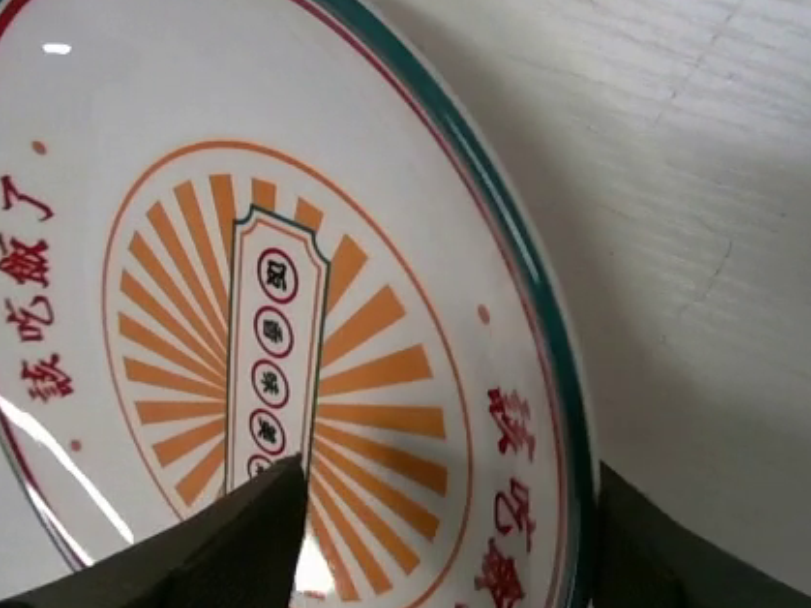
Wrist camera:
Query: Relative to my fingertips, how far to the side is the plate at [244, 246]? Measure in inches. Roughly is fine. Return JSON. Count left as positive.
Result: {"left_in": 2}
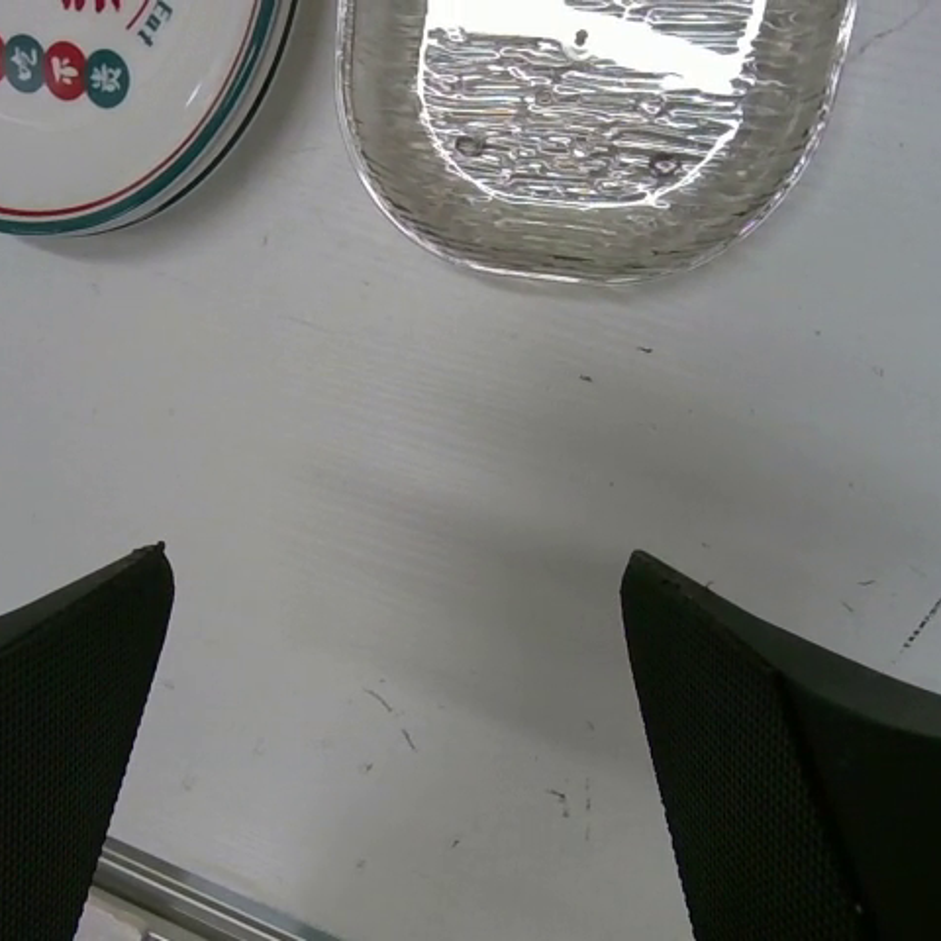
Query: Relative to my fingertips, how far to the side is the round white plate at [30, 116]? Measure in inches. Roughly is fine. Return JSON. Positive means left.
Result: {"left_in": 5}
